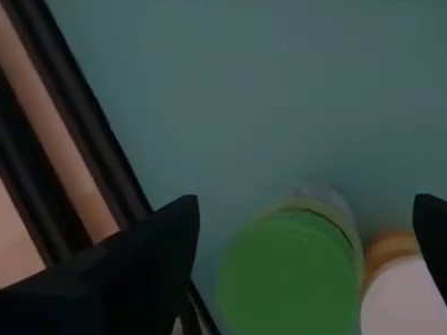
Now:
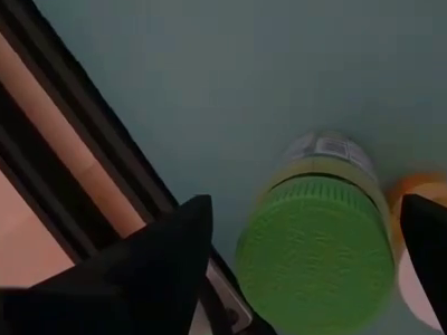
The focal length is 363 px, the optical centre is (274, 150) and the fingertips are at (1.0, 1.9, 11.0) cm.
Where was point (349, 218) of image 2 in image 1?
[326, 249]
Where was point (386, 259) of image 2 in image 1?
[353, 292]
